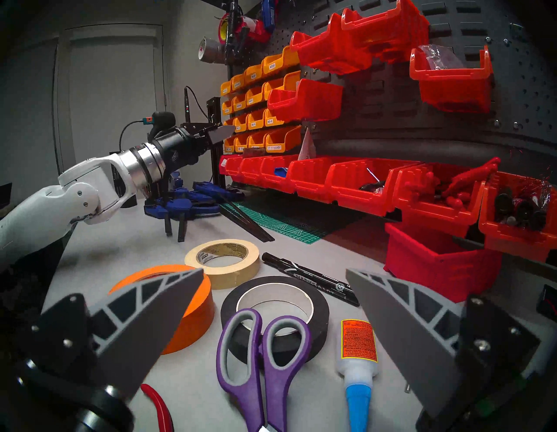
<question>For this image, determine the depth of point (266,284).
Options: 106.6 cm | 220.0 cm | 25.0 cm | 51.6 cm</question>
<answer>25.0 cm</answer>
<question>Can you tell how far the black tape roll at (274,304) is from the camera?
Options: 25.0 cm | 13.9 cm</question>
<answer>25.0 cm</answer>
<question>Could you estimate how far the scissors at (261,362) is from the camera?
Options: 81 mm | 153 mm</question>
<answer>153 mm</answer>
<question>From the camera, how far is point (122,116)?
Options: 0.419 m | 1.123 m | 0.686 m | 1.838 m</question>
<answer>1.838 m</answer>
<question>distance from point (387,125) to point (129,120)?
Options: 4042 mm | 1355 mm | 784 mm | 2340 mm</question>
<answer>2340 mm</answer>
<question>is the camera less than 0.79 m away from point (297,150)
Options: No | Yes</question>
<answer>Yes</answer>
